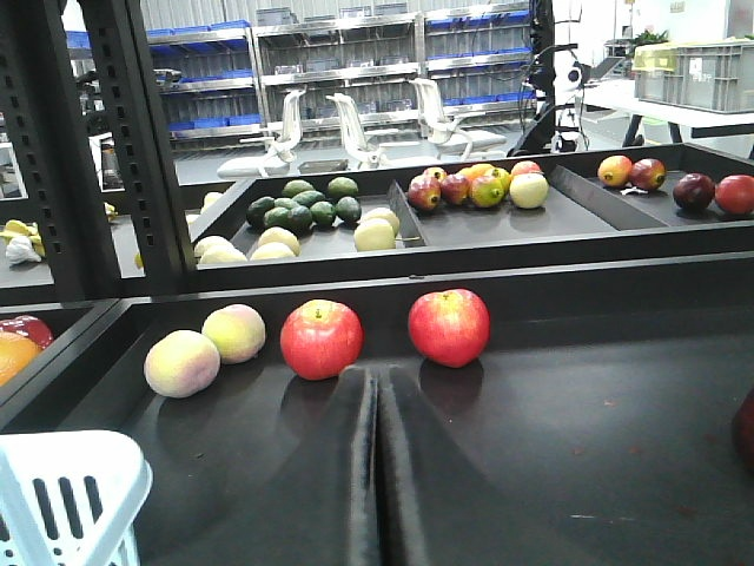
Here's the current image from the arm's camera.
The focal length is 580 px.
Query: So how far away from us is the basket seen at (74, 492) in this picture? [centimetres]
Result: around 37.0 centimetres
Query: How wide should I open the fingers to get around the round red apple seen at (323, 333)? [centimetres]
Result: around 9.8 centimetres
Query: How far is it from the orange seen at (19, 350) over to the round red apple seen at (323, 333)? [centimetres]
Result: around 35.8 centimetres
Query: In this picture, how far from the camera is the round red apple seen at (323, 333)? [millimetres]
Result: around 671 millimetres
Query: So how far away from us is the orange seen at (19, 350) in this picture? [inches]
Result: around 27.3 inches
